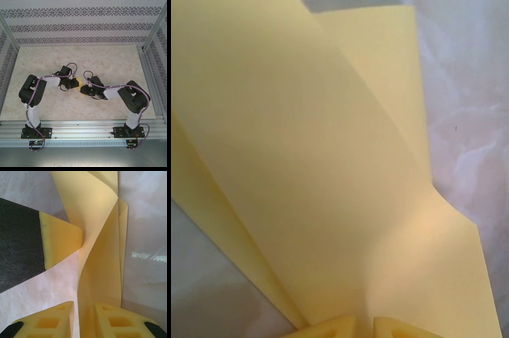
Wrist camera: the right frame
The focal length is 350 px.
Is the gap between the fingertips and the yellow paper at (306, 169) smaller than 3 cm? Yes or no?
=> No
